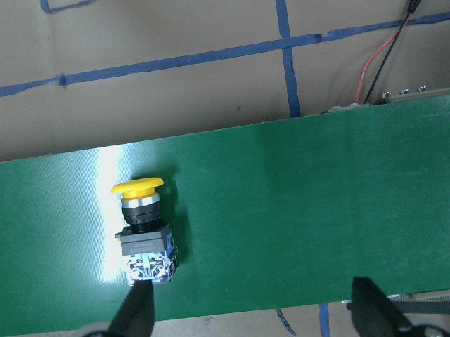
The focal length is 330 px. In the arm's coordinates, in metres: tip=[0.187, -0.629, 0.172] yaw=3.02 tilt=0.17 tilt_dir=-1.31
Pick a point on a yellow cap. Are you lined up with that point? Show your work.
Yellow cap: at (139, 189)
Where the gripper would land: (250, 245)
Error right in the picture: about -0.082 m
Error up in the picture: about 0.047 m
Picture right, in the arm's axes = (cos(yaw), sin(yaw)) = (cos(3.02), sin(3.02)) = (-0.993, 0.121)
Picture up, in the arm's axes = (-sin(yaw), cos(yaw)) = (-0.121, -0.993)
Move = error right * picture right + error up * picture up = -0.082 * (-0.993, 0.121) + 0.047 * (-0.121, -0.993) = (0.076, -0.057) m
New position = tip + move = (0.187, -0.629) + (0.076, -0.057) = (0.263, -0.686) m
Distance to move = sqrt(0.076^2 + (-0.057)^2) = 0.095 m
Lined up (within 0.02 m)? 0.095 >= 0.02, so no
